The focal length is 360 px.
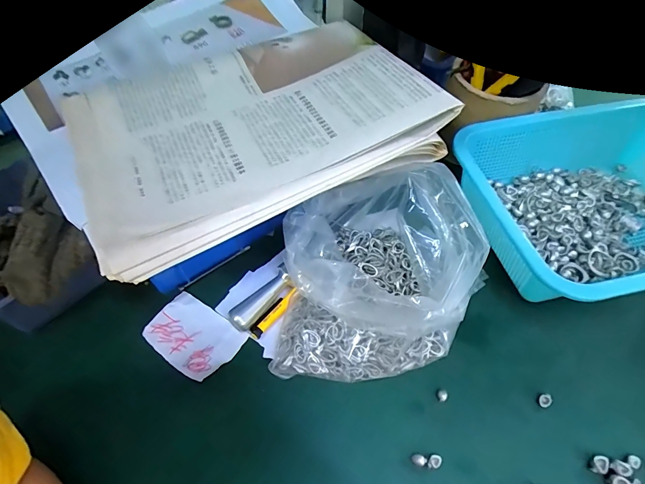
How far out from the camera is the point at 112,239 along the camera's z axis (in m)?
0.24

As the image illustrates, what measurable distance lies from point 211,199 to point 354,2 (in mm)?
268

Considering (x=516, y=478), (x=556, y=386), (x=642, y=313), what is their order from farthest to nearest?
(x=642, y=313), (x=556, y=386), (x=516, y=478)

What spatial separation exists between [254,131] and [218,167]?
0.145 ft

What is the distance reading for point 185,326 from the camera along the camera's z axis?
30.9 centimetres

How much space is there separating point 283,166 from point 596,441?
1.013 feet

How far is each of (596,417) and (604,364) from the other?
51 mm

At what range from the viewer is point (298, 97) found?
12.02 inches

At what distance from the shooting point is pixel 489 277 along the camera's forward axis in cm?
34.3

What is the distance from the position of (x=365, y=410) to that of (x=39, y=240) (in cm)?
28.4

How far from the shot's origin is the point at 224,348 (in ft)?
0.98

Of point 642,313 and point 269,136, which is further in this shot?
point 642,313

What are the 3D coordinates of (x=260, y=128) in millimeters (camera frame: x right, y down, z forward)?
(-50, -91, 289)

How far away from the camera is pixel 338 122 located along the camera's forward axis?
11.16 inches

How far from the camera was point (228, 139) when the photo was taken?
0.928 ft

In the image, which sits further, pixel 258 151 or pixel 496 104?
pixel 496 104

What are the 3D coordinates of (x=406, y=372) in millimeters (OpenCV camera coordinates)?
(68, 105, 289)

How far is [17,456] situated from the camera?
19.9 centimetres

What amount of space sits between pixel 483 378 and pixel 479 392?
0.038 ft

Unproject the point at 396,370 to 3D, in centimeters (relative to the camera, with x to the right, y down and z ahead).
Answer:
(5.9, 10.2, 28.6)

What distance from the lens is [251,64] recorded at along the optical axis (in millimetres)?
328

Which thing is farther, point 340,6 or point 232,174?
point 340,6

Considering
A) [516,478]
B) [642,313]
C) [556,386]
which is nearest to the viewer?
[516,478]
